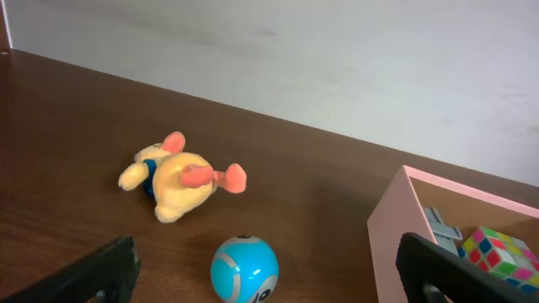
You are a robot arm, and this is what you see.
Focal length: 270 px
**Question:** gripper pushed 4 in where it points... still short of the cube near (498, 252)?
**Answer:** Yes

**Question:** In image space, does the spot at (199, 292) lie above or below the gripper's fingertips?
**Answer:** Below

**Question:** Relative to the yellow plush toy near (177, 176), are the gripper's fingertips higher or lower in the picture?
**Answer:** Lower

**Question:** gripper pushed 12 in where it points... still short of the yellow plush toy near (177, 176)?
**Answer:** No

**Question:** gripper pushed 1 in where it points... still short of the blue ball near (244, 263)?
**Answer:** Yes

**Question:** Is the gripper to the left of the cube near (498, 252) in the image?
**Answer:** Yes

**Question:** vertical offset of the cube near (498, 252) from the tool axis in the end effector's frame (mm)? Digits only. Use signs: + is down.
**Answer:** 168

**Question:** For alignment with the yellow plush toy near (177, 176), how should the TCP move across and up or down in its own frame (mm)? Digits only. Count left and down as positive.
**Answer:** 95, 72

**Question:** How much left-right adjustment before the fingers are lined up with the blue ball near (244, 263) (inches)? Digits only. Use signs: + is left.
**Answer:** 0.8

